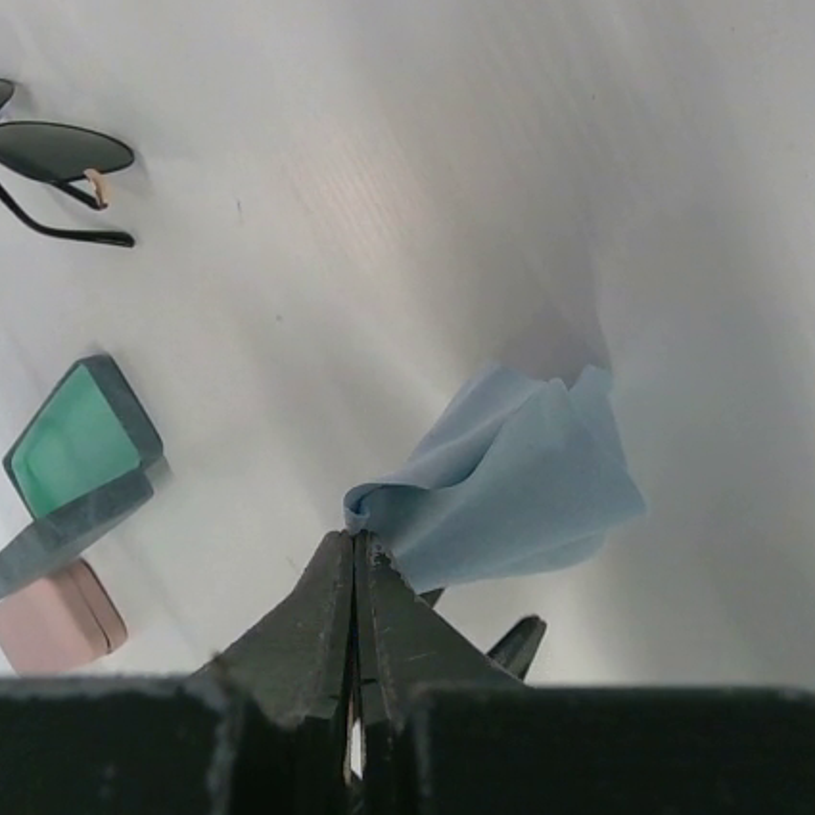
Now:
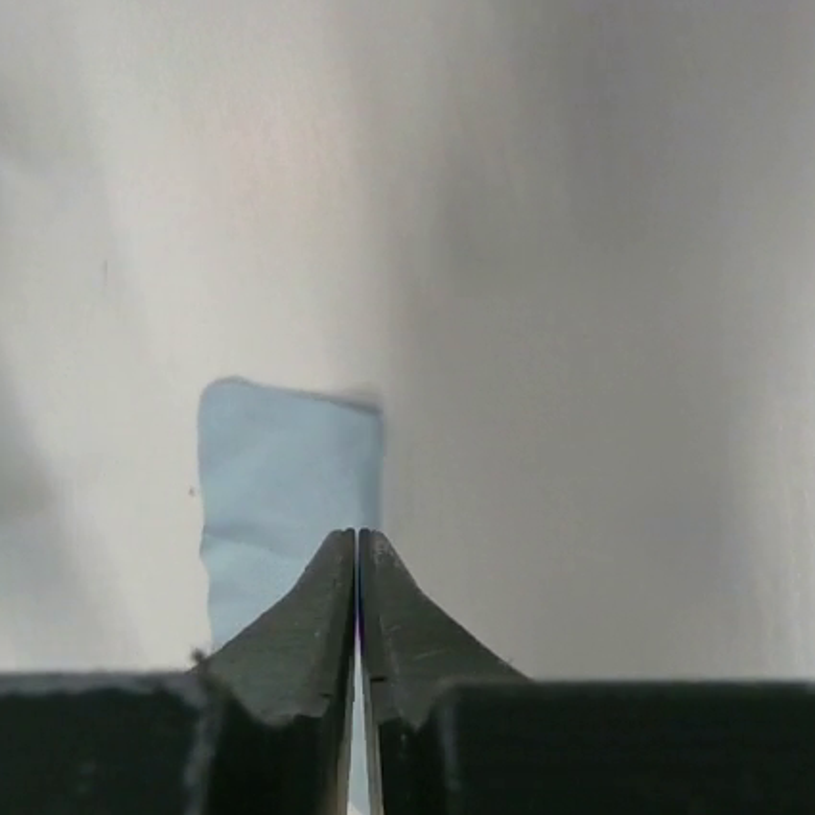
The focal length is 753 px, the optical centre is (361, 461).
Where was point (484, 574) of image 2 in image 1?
[577, 332]
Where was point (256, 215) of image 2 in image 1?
[339, 113]
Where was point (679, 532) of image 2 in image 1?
[718, 224]
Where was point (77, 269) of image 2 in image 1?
[220, 216]
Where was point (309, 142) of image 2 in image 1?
[365, 38]
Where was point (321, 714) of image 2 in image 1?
on the gripper
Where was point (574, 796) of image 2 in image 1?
on the gripper
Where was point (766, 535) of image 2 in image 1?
[786, 195]
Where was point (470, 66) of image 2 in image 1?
out of view
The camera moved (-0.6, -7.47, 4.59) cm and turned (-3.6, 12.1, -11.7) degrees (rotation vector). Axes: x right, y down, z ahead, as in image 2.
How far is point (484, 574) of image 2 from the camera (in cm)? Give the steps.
Same point in image 1: (577, 332)
Lens distortion: small
Corrected for the turn = (577, 332) rotated by (3.6, -12.1, 11.7) degrees = (440, 319)
Shift in y = 319 - 574 = -255 px
Pixels from centre = 319 - 461 = -142 px
Depth = (focal length * move down - pixels from centre * move ahead) / shift = (753 * (-7.47) - (-142) * 4.59) / (-255) = (-5624.91 - (-651.78)) / (-255) = -4973.13 / (-255) = 19.5 cm
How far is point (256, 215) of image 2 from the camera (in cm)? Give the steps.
Same point in image 1: (339, 113)
Lens distortion: small
Corrected for the turn = (339, 113) rotated by (3.6, -12.1, 11.7) degrees = (255, 33)
Shift in y = 33 - 215 = -182 px
Pixels from centre = 33 - 461 = -428 px
Depth = (focal length * move down - pixels from centre * move ahead) / shift = (753 * (-7.47) - (-428) * 4.59) / (-182) = (-5624.91 - (-1964.52)) / (-182) = -3660.39 / (-182) = 20.1 cm
